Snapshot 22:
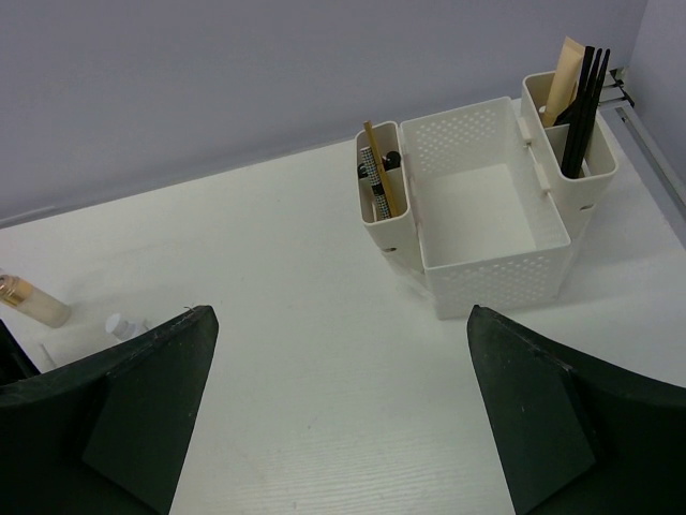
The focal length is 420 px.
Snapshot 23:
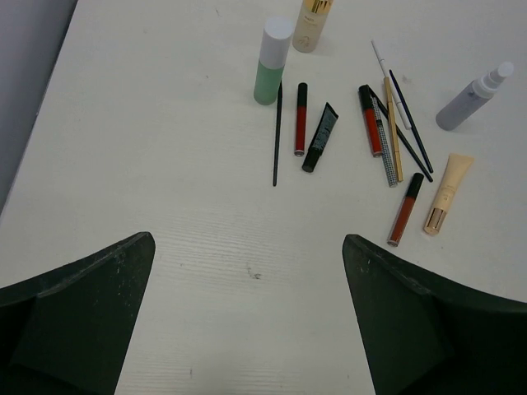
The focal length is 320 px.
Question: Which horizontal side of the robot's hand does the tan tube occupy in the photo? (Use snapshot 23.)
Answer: right

